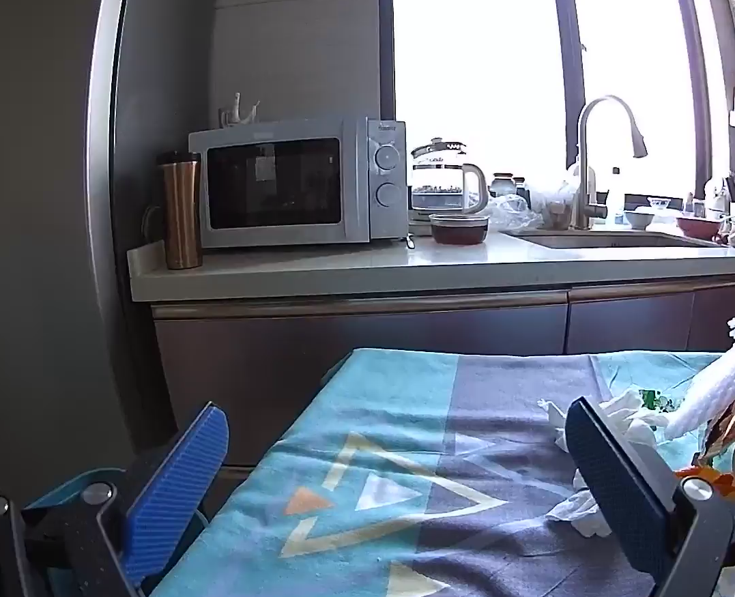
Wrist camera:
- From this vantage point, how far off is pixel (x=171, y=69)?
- around 0.757 meters
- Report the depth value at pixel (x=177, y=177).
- around 0.645 meters
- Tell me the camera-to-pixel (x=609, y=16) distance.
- around 1.162 meters
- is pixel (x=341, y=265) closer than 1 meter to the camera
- yes
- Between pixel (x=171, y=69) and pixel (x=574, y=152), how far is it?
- around 1.263 meters
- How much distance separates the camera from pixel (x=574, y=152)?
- around 1.267 meters
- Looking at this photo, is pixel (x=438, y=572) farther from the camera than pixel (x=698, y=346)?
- no
